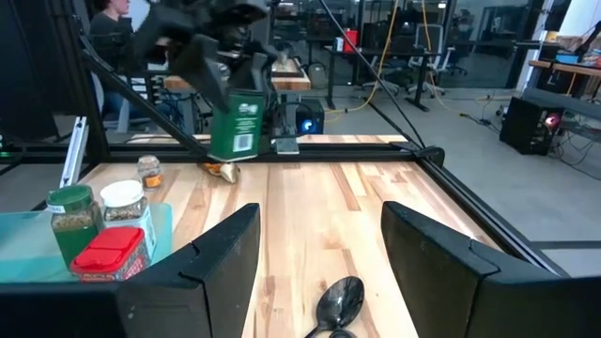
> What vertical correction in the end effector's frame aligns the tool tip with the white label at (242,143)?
4.0 cm down.
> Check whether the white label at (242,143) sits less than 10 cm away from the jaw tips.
Nope.
